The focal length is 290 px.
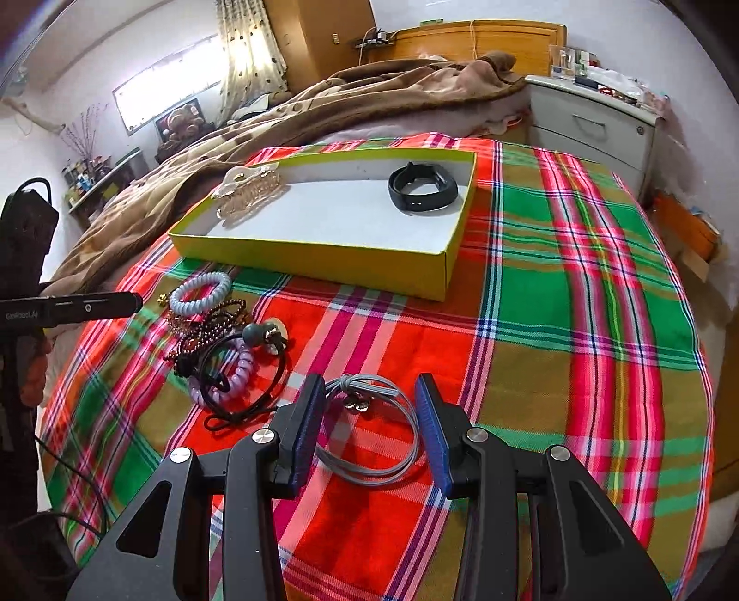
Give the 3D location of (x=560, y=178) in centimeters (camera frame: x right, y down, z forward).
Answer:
(19.6, -13.4, 21.7)

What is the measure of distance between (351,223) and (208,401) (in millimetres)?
166

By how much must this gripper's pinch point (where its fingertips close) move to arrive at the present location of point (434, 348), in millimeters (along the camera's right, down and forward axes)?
(32, -18, 8)

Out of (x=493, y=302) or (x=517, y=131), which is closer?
(x=493, y=302)

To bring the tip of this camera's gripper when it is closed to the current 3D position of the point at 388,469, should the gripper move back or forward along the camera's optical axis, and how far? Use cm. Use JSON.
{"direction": "back", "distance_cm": 2.4}

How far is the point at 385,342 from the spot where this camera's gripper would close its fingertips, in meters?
0.027

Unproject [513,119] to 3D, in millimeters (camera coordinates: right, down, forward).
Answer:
(454, -594, 652)

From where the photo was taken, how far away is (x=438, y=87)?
77.4cm

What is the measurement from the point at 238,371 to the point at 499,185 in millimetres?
257

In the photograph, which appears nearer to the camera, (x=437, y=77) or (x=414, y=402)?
(x=414, y=402)

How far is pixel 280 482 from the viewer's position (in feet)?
0.208

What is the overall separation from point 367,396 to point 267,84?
2.827m

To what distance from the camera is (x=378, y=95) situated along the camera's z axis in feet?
1.818

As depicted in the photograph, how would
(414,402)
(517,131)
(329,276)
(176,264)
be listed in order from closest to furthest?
1. (414,402)
2. (329,276)
3. (176,264)
4. (517,131)

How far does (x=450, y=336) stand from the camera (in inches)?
5.50

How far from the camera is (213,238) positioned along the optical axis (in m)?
0.197

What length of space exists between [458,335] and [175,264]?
29.0 centimetres

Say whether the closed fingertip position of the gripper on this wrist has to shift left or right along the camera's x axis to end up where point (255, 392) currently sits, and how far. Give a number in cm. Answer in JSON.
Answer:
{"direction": "left", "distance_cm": 6.1}

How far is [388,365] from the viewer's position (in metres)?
0.137

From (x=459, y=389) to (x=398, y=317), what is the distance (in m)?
0.052

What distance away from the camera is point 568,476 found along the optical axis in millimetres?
53

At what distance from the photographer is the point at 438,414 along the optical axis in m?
0.088

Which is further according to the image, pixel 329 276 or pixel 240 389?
pixel 329 276

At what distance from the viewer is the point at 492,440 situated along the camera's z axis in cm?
7.2

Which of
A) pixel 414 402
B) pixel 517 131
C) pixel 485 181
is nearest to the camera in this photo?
pixel 414 402

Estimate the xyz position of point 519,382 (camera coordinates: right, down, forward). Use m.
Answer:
(0.071, 0.034, 0.116)

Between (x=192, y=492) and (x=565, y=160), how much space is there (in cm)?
41.6
